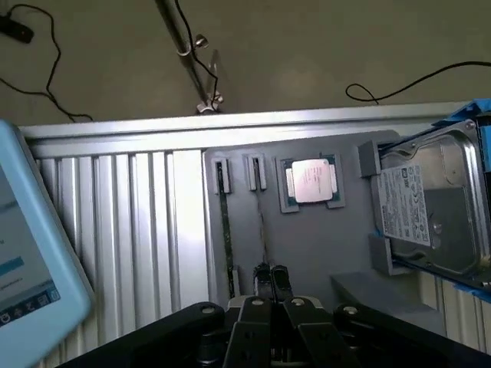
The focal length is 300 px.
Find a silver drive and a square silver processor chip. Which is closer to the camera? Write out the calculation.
Silver drive: pixel (447, 153), depth: about 18.8 cm
Square silver processor chip: pixel (312, 176), depth: about 30.2 cm
Comparison: 18.8 < 30.2
Closer to the camera: silver drive
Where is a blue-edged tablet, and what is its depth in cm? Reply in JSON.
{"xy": [44, 287], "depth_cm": 27.8}
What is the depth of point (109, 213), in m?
0.316
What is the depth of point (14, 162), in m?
0.276
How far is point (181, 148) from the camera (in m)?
0.322
